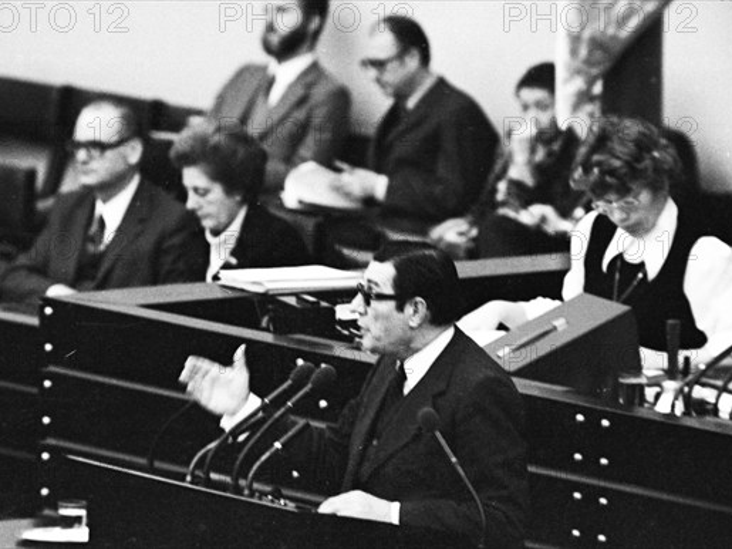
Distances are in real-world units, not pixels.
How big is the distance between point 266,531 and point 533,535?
2601mm

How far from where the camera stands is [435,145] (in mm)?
16141

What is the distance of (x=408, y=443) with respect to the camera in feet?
29.2

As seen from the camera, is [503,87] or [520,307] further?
[503,87]

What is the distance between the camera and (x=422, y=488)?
348 inches

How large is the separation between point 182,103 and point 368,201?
4495mm

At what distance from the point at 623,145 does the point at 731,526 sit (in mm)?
1707

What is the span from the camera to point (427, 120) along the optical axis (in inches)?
636

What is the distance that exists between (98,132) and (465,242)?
2.20 m

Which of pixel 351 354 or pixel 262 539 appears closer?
pixel 262 539

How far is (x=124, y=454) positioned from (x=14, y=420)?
1518 millimetres

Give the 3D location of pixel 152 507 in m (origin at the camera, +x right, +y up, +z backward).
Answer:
(-0.41, -0.44, -8.26)

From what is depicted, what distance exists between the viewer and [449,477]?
28.8 ft

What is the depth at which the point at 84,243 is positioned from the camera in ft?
44.2

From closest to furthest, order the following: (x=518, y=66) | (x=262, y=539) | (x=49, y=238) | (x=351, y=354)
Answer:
(x=262, y=539) → (x=351, y=354) → (x=49, y=238) → (x=518, y=66)

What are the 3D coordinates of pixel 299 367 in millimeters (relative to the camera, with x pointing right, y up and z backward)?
(-135, -188, -8789)

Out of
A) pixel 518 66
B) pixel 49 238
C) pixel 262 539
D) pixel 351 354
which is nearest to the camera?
pixel 262 539

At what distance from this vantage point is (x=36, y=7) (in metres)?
22.0

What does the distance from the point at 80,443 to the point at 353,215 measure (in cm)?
452

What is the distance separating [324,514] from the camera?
794cm

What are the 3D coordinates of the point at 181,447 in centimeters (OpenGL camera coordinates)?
(-49, -46, -1144)

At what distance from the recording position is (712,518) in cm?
991
